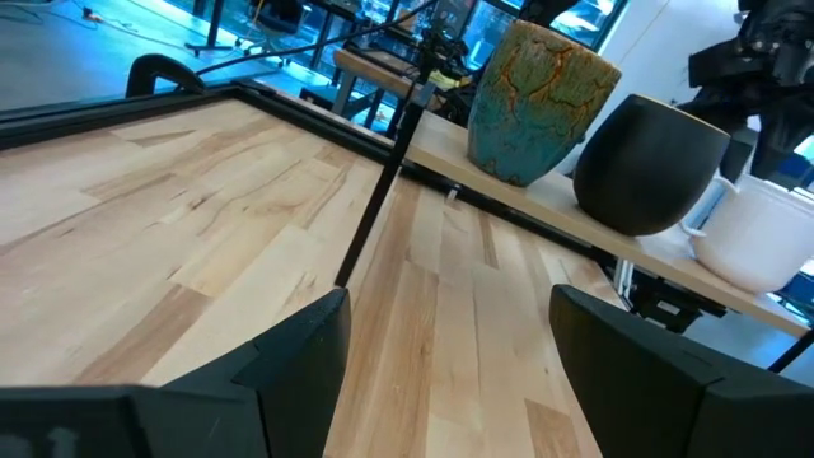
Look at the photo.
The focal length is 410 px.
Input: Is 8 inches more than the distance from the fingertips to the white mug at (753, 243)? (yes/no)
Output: no
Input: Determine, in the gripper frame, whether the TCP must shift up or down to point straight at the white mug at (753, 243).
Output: down
